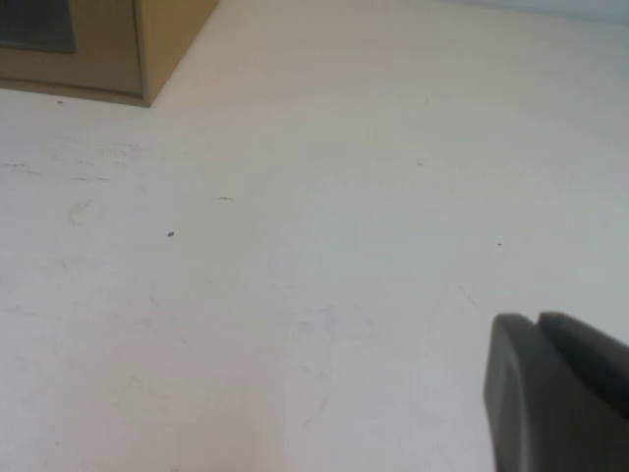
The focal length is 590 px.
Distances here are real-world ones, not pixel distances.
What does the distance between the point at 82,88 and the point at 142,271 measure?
0.202 metres

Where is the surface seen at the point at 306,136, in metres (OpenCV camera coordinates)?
(0.000, -0.079, 0.438)

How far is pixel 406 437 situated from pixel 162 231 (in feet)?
0.582

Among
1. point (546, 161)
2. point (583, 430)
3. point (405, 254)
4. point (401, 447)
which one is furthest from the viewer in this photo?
point (546, 161)

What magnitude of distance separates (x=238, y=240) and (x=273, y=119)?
0.485ft

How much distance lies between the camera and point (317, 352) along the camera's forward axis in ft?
0.923

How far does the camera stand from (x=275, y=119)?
1.492ft

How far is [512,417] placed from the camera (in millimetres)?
102

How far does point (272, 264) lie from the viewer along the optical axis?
32.7 cm

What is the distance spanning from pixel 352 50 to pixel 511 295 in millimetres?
335

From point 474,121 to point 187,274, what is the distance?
11.00 inches

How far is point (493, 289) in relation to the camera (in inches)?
12.78

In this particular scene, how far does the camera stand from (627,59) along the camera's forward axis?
608 millimetres

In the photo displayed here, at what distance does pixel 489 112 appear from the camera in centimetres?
49.0

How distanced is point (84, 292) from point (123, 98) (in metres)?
0.200

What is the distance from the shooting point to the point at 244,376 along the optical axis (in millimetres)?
268

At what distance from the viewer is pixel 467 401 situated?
0.267 m

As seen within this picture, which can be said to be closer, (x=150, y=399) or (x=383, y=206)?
(x=150, y=399)

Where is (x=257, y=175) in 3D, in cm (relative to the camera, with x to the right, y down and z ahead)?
(-3.2, -4.5, 39.4)

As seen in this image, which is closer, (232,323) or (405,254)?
(232,323)

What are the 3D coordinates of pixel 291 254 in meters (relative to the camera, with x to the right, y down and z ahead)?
(-0.009, 0.006, 0.334)

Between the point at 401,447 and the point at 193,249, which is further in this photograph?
the point at 193,249

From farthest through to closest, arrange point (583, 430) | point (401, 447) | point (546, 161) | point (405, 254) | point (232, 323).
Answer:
point (546, 161) > point (405, 254) > point (232, 323) > point (401, 447) > point (583, 430)
